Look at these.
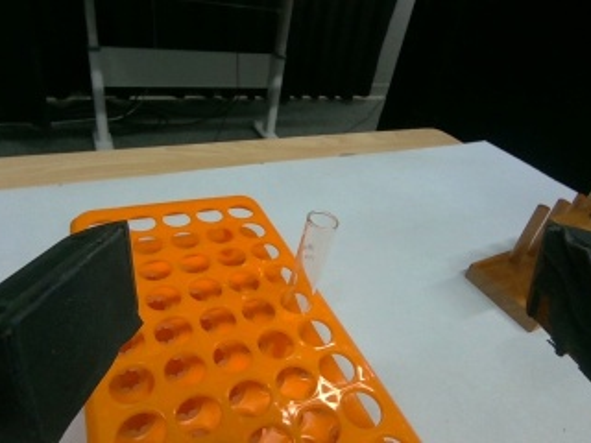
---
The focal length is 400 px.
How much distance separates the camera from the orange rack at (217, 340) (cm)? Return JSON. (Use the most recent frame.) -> {"answer_cm": 19.3}
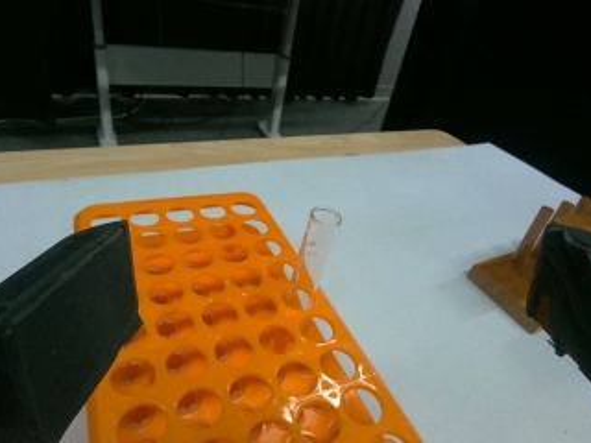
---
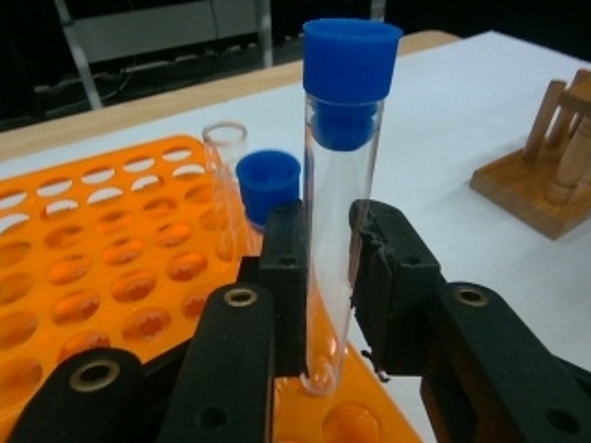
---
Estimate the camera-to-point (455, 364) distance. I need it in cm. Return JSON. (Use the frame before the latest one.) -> {"answer_cm": 26.8}
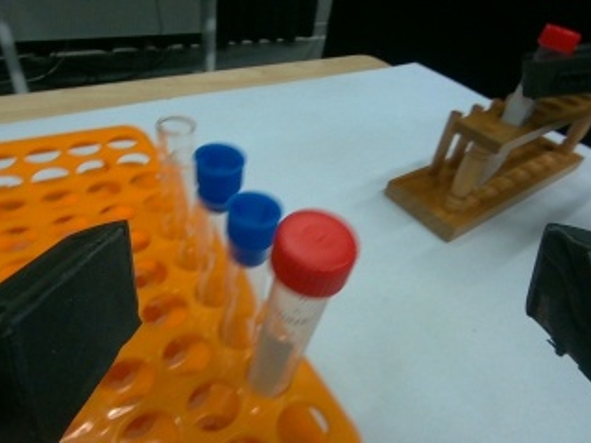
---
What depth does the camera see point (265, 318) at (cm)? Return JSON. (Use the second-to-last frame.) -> {"answer_cm": 6.5}
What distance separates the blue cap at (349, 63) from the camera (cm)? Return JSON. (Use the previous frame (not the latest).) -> {"answer_cm": 5.4}
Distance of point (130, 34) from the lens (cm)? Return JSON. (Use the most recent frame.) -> {"answer_cm": 156.2}
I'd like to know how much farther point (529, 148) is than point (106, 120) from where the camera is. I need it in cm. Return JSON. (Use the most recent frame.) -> {"answer_cm": 6.7}
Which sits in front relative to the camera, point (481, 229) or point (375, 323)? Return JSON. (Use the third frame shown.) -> {"answer": "point (375, 323)"}
